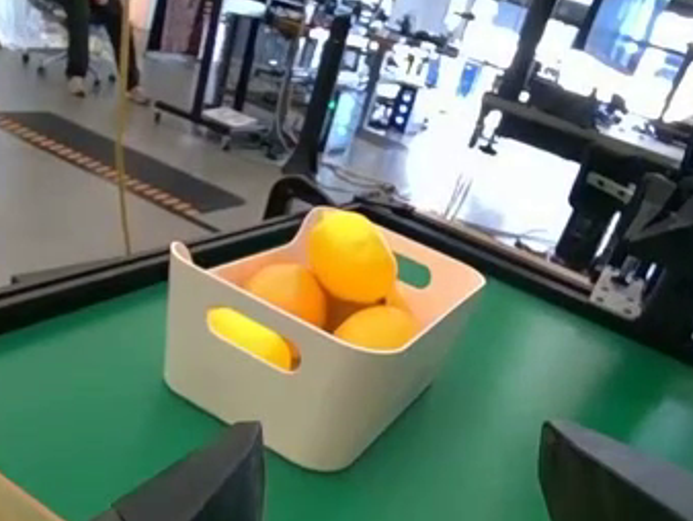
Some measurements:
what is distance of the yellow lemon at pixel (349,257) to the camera Approximately 41.4 centimetres
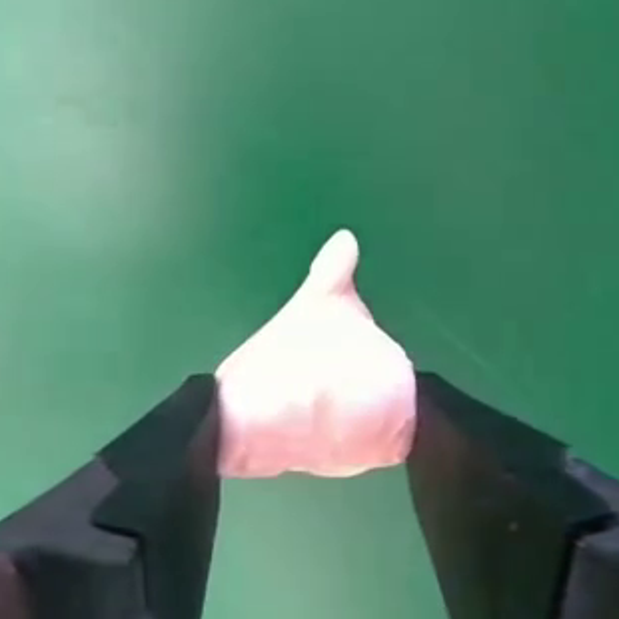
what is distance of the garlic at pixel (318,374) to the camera Approximately 9.7 centimetres
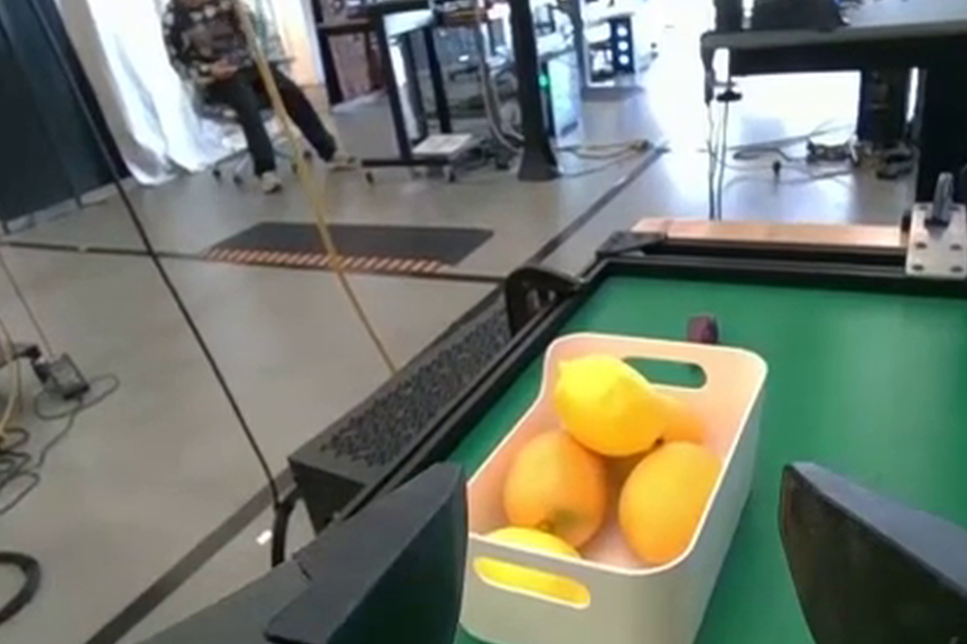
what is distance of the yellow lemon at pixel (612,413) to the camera Approximately 40.7 centimetres
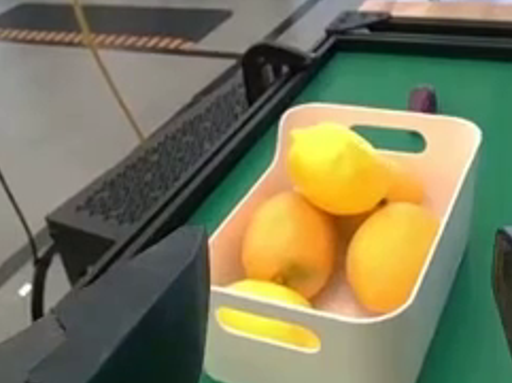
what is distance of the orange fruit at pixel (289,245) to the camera Approximately 40.3 centimetres
